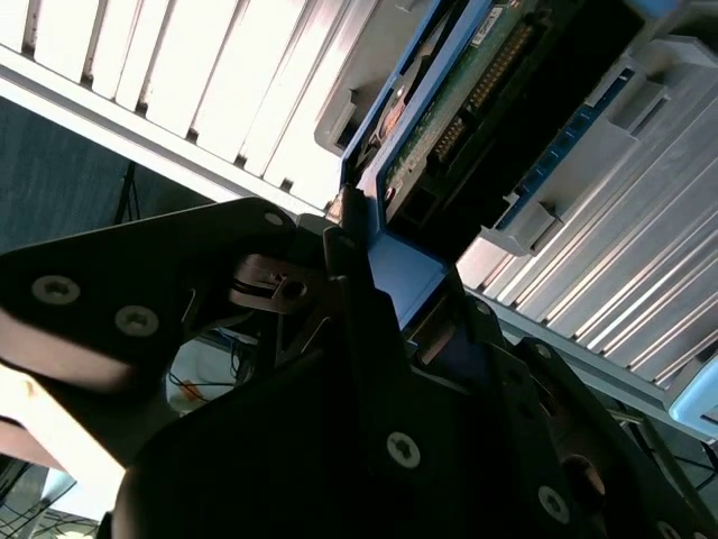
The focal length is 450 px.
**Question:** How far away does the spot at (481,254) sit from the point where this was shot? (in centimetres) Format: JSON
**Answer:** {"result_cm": 38.8}

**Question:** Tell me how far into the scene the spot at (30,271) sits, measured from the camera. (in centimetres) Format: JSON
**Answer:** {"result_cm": 6.9}

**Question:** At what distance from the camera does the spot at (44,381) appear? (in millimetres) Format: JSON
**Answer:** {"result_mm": 66}

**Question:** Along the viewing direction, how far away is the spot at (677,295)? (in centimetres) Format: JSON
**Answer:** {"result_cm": 41.3}

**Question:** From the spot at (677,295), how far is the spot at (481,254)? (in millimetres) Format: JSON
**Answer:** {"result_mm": 197}

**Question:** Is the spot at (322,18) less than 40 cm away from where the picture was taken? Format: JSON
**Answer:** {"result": true}

